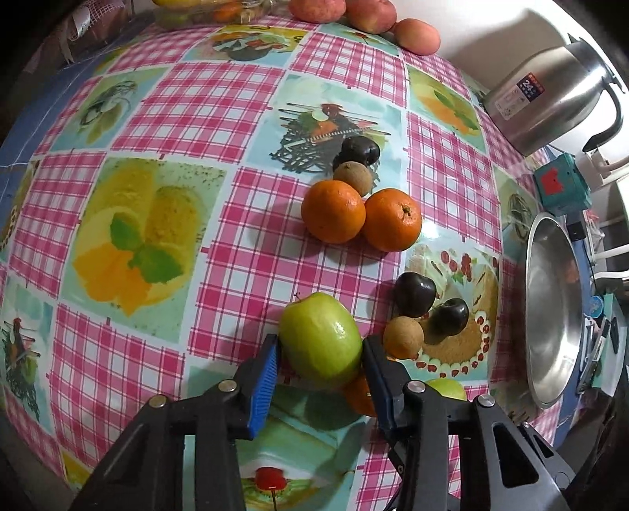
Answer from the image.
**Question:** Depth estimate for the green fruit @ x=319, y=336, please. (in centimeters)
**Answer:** 10.5 centimeters

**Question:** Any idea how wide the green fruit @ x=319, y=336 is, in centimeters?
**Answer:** 3.7 centimeters

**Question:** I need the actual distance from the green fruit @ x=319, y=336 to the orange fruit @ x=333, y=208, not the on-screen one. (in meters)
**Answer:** 0.064 meters

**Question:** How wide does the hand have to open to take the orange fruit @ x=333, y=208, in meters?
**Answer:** 0.035 meters

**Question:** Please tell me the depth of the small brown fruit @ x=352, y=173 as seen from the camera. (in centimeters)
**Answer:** 13.8 centimeters

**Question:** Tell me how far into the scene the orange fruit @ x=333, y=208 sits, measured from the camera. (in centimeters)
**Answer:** 12.1 centimeters

